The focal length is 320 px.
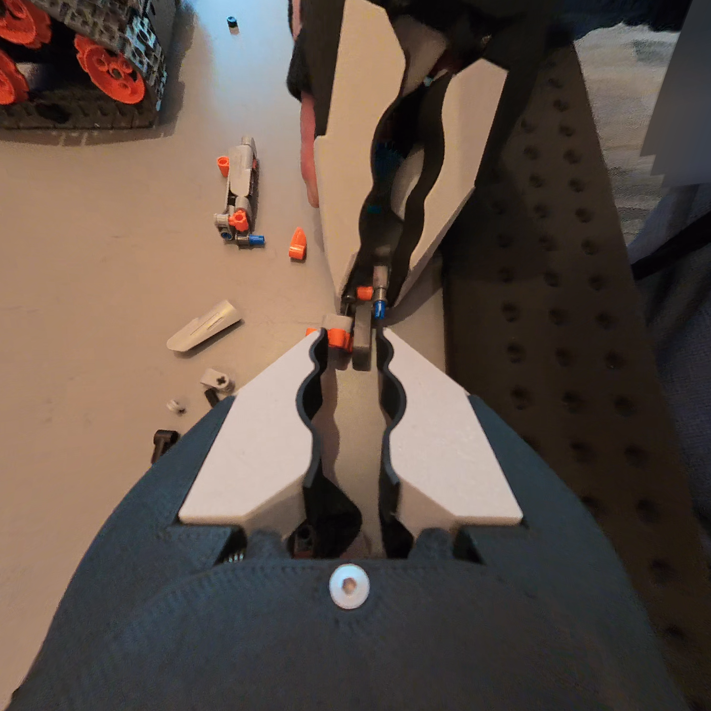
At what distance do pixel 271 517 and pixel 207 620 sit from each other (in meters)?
0.02

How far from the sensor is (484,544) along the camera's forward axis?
57 millimetres

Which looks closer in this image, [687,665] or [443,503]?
[443,503]

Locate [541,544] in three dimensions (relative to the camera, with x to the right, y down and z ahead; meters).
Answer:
(0.034, 0.035, 0.057)

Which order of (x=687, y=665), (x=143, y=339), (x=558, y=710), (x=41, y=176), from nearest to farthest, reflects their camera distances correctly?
(x=558, y=710)
(x=687, y=665)
(x=143, y=339)
(x=41, y=176)

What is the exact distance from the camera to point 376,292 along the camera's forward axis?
0.16 m

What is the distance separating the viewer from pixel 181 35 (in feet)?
0.83

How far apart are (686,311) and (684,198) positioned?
0.257 feet

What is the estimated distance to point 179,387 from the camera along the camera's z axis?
16.2 centimetres

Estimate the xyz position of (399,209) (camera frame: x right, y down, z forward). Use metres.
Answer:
(0.024, -0.079, 0.177)

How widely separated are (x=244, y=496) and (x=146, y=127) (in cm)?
26.9

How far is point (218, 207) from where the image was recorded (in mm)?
201

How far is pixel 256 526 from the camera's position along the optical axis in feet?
0.20

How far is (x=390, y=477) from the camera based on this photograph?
70mm

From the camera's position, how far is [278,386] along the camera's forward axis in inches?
3.83

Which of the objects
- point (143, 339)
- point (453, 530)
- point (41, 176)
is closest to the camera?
point (453, 530)

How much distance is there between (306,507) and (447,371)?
116 millimetres

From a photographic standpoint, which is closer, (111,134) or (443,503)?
(443,503)

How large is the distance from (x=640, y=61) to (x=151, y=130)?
223.0cm

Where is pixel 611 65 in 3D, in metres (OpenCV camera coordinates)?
(1.140, -1.282, 1.476)

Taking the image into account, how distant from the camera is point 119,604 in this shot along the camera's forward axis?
0.05 m

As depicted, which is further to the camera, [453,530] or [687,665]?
[687,665]

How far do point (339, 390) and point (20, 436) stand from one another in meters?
0.16
